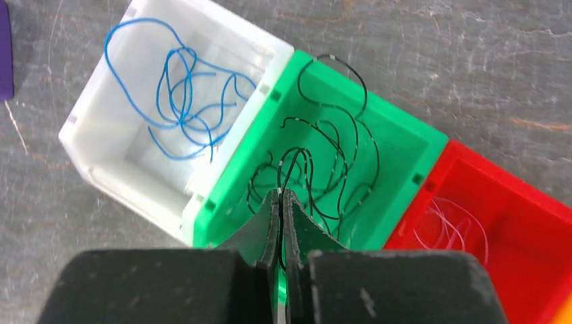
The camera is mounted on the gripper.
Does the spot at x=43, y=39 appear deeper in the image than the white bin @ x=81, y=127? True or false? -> true
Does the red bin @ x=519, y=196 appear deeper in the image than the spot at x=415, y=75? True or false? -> false
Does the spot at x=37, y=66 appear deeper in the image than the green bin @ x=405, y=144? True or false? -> true
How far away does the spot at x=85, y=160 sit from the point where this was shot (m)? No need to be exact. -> 0.24m or so.
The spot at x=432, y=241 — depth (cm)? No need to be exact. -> I'd say 27cm.
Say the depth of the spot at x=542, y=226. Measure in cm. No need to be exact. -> The spot at x=542, y=226 sits about 21cm away.
